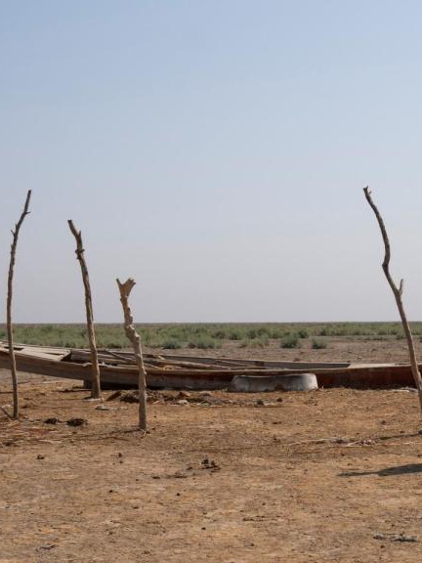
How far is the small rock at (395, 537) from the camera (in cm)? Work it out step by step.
Endpoints: (372, 537), (417, 538)
Real size ≈ 25.5 cm
Size in pixels = sqrt((417 - 372)^2 + (538 - 537)^2) = 45 px
Focal length ≈ 910 px
Depth = focal length * real size / size in pixels = 910 * 25.5 / 45 = 515.7 cm
